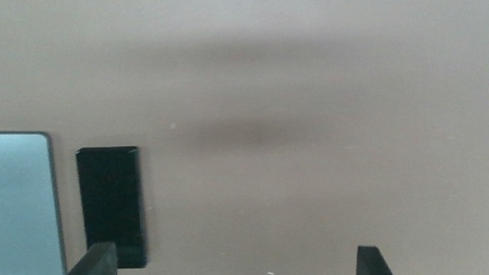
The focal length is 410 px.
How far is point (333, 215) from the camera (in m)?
0.524
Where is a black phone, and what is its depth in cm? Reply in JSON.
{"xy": [110, 178], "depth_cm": 48.9}
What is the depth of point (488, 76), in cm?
49.5
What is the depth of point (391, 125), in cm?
50.2
